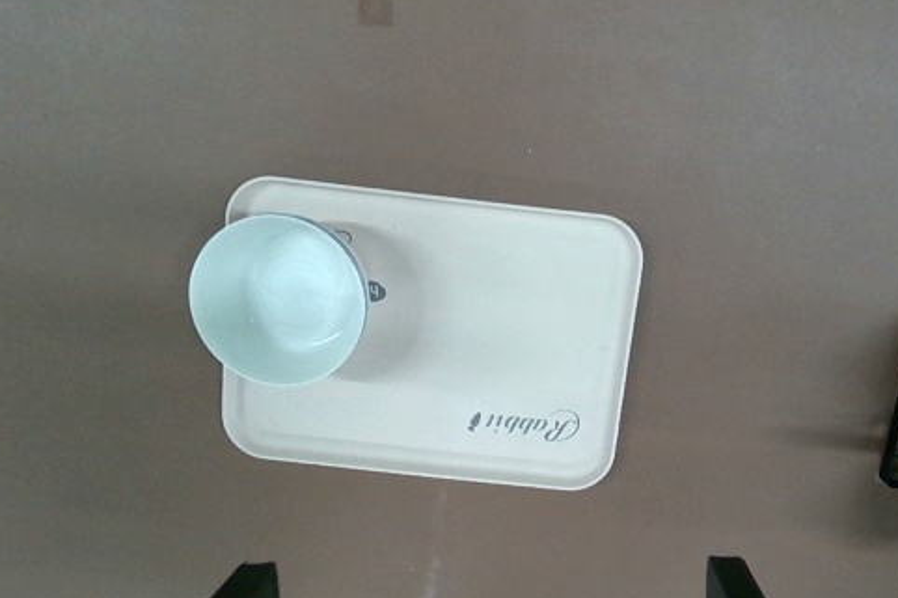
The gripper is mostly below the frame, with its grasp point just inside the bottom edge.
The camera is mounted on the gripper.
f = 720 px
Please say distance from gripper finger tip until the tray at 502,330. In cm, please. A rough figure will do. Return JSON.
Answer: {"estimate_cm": 39}
